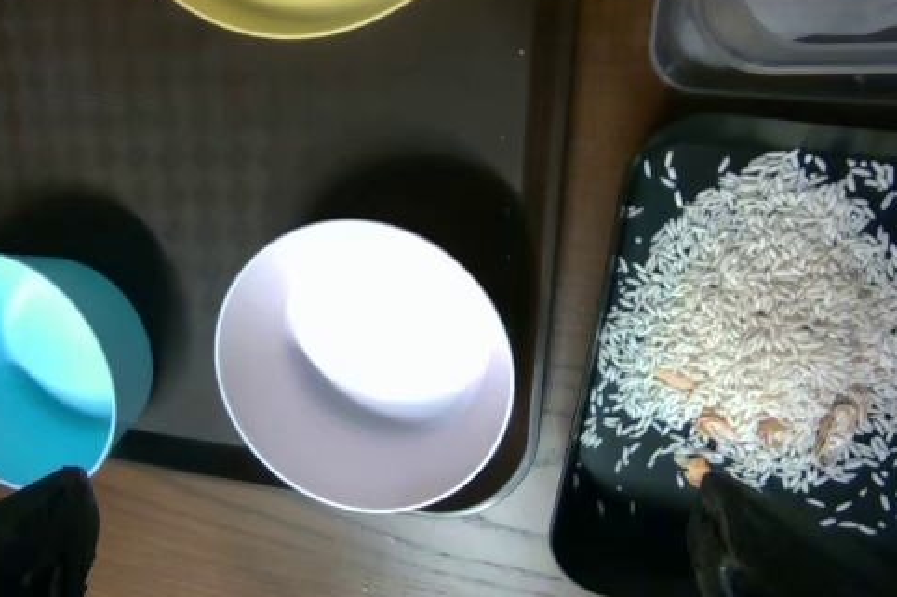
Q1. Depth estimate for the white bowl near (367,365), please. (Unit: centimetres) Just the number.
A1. 27.7

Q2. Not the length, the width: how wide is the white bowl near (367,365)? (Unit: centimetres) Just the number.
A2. 11.9

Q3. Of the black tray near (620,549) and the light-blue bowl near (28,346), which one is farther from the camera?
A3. light-blue bowl

